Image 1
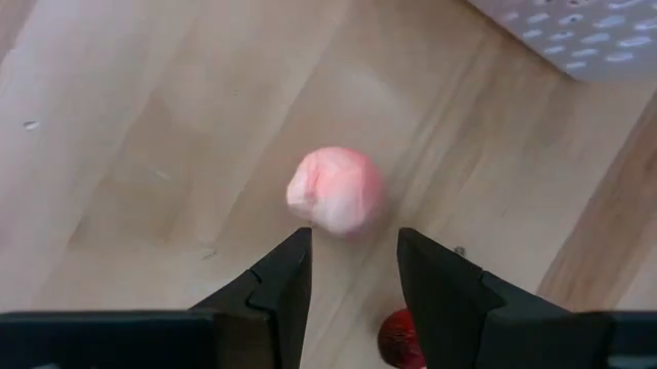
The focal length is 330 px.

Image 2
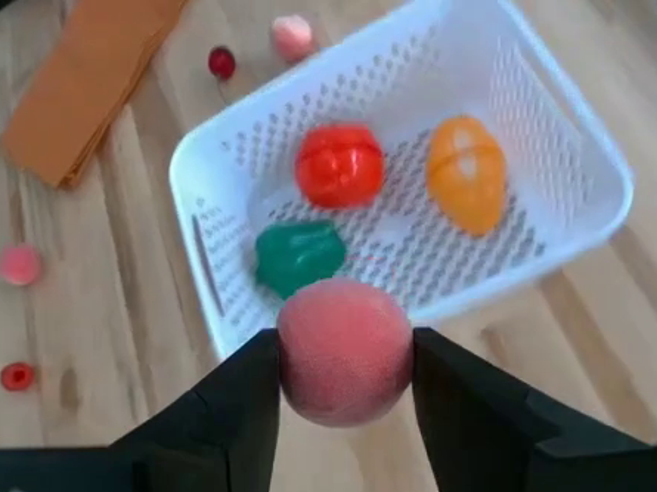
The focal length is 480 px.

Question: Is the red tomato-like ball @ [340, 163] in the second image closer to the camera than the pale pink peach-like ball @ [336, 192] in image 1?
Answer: no

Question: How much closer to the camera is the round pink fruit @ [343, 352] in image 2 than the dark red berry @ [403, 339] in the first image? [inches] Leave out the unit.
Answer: 1.2

